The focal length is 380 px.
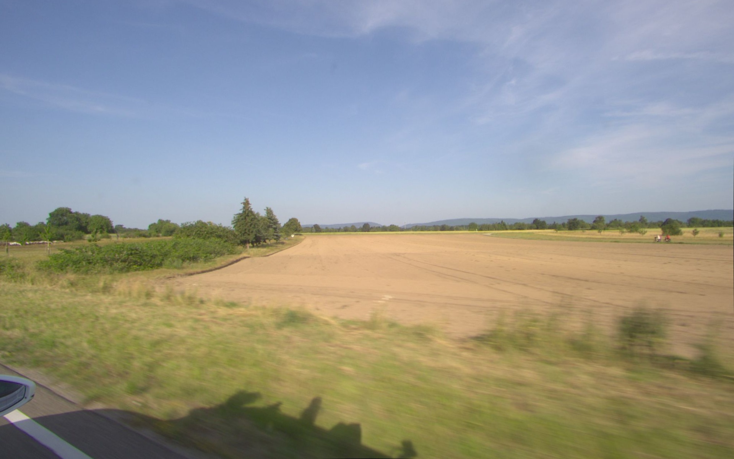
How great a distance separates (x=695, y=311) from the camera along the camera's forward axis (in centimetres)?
977

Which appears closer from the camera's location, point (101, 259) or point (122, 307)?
point (122, 307)

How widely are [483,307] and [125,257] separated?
23118 millimetres

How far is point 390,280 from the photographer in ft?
62.3

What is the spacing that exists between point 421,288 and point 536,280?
5.97m

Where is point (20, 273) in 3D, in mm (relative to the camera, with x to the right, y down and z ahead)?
(-16107, 1641, 17392)

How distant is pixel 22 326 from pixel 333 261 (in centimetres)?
2784

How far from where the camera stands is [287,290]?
51.2 feet

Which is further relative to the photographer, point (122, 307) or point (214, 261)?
point (214, 261)

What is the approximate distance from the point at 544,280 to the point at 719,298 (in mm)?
6756

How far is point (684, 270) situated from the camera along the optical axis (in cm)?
2166

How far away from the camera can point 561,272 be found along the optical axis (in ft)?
69.4

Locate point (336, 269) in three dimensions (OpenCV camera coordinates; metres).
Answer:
(-2.28, 2.30, 27.29)

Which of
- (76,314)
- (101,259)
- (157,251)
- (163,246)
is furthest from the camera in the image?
(163,246)

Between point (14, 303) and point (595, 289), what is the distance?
18.1m

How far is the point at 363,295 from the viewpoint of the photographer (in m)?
13.7

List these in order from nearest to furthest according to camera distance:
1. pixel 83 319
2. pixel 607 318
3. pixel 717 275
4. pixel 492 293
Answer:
pixel 83 319
pixel 607 318
pixel 492 293
pixel 717 275

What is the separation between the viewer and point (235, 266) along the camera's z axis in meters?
33.9

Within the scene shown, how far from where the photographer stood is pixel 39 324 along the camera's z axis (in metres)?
7.21

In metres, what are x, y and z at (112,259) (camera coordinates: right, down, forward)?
(-15.98, 1.38, 23.50)

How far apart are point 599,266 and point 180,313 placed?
26.3 m

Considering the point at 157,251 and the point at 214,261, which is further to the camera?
the point at 214,261

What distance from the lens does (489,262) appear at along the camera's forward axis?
30153 millimetres
